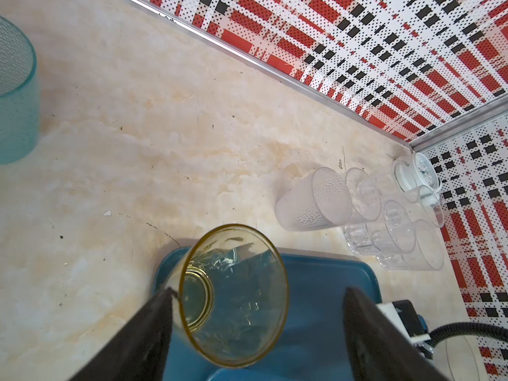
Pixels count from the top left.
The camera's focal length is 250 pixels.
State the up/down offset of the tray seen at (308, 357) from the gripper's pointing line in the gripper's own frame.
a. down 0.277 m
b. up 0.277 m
a
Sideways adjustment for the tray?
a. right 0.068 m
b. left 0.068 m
a
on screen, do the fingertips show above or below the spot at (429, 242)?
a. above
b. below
b
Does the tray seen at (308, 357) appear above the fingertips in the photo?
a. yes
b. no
b
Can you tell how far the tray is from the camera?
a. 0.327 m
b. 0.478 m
a
